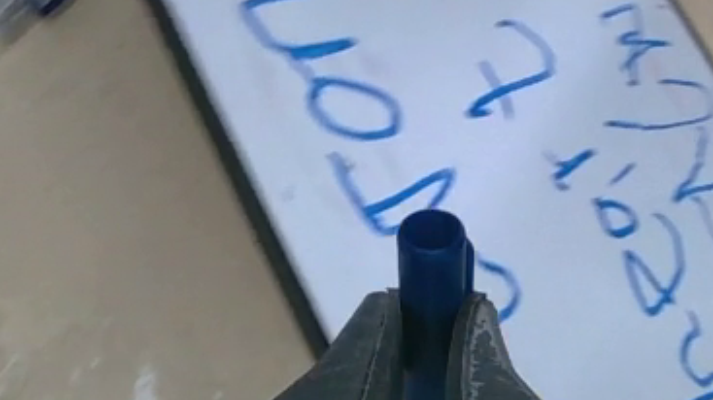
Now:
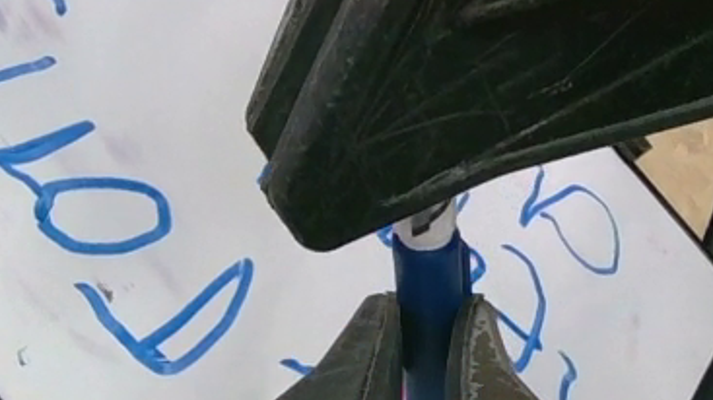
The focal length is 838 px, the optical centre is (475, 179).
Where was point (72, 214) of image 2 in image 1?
[332, 103]
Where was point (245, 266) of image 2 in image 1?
[450, 173]
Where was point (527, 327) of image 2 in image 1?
[666, 283]
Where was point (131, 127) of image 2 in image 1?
[381, 49]
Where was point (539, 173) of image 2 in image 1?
[697, 163]
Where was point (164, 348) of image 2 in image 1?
[383, 216]
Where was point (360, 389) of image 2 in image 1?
on the gripper
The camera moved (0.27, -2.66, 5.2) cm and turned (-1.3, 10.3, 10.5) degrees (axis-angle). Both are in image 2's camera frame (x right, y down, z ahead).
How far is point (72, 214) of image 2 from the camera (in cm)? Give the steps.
Match in image 1: (332, 103)
Lens distortion: small
Without the rotation = (332, 103) rotated by (1.3, -10.3, -10.5) degrees = (156, 123)
Disparity in y = 123 - 214 = -91 px
Pixels from centre = 123 - 179 = -56 px
Depth = (focal length * move down - pixels from centre * move ahead) / disparity = (838 * (-2.66) - (-56) * 5.2) / (-91) = (-2229.08 - (-291.2)) / (-91) = -1937.88 / (-91) = 21.3 cm
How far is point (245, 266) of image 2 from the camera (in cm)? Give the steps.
Match in image 1: (450, 173)
Lens distortion: small
Without the rotation = (450, 173) rotated by (1.3, -10.3, -10.5) degrees = (295, 172)
Disparity in y = 172 - 266 = -94 px
Pixels from centre = 172 - 179 = -7 px
Depth = (focal length * move down - pixels from centre * move ahead) / disparity = (838 * (-2.66) - (-7) * 5.2) / (-94) = (-2229.08 - (-36.4)) / (-94) = -2192.68 / (-94) = 23.3 cm
